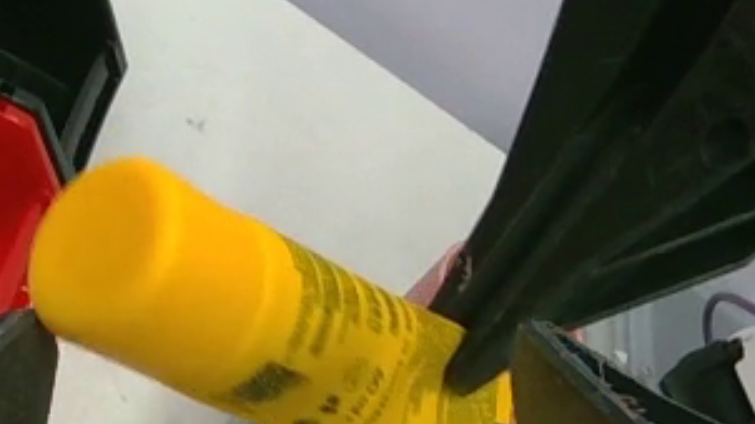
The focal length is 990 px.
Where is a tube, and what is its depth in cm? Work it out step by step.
Location: (269, 327)
Opposite edges: (249, 420), (329, 260)
Apparent span = √((329 − 249)² + (420 − 260)²) = 179 px
Real span ≈ 2.9 cm
Depth = focal length × real span / apparent span = 990 × 2.9 / 179 = 16.0 cm
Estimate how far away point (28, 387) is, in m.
0.139
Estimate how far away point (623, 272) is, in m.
0.214
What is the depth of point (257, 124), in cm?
67.4
